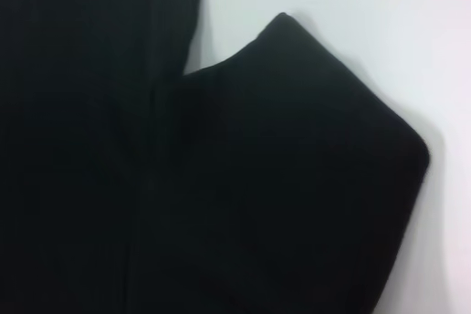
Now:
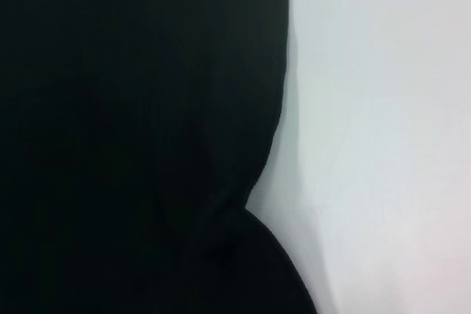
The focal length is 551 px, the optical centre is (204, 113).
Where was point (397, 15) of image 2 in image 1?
out of view
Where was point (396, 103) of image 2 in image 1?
out of view
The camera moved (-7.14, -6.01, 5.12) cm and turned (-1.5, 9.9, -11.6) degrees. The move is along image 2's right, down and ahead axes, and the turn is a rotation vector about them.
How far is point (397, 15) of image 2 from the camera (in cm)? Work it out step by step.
In image 1: out of view, so can't triangulate
Depth ≈ 26.0 cm
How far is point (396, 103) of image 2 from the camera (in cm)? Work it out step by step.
In image 1: out of view, so can't triangulate
Depth ≈ 24.0 cm
